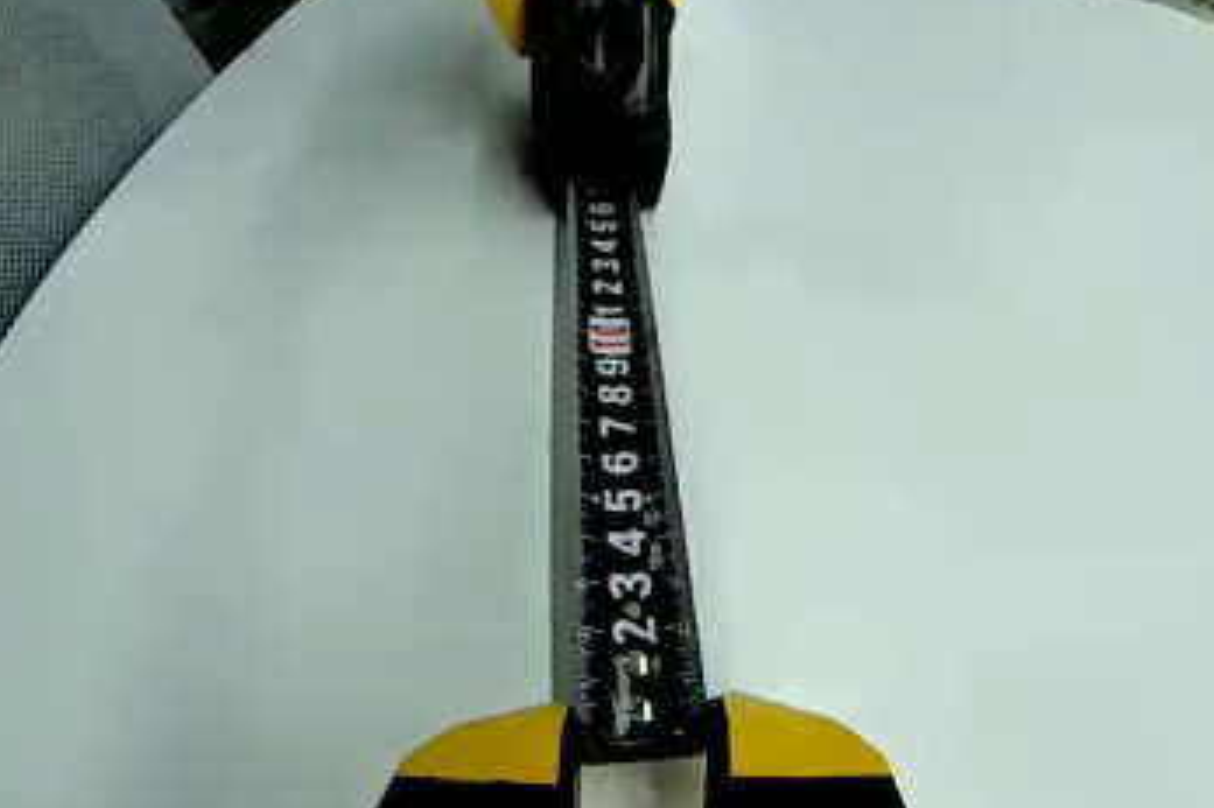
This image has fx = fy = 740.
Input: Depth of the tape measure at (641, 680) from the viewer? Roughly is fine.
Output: 12 centimetres
